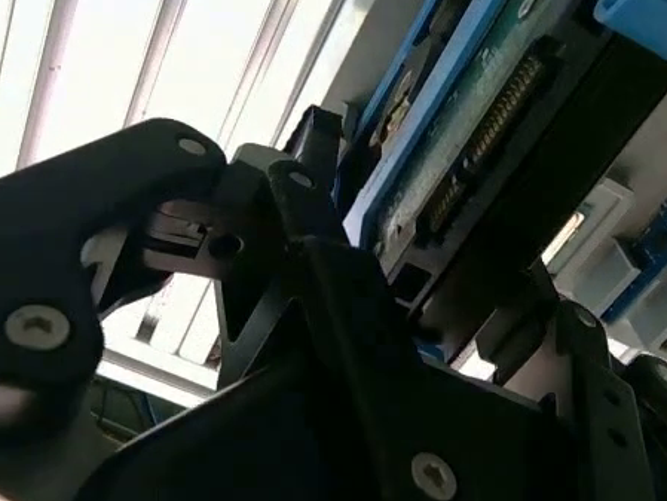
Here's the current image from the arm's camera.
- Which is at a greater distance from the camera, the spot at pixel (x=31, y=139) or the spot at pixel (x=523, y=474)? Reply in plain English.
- It would be the spot at pixel (x=31, y=139).
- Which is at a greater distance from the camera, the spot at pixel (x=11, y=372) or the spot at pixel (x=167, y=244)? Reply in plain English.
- It would be the spot at pixel (x=167, y=244).
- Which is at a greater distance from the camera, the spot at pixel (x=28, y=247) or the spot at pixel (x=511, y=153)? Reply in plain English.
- It would be the spot at pixel (x=511, y=153).
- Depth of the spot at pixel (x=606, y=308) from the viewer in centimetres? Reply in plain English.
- I'd estimate 26.1 cm.
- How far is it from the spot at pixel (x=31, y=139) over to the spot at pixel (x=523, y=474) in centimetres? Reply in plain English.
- ~27.1 cm
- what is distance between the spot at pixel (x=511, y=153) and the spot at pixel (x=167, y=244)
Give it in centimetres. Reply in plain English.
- About 5.9 cm, straight-line.
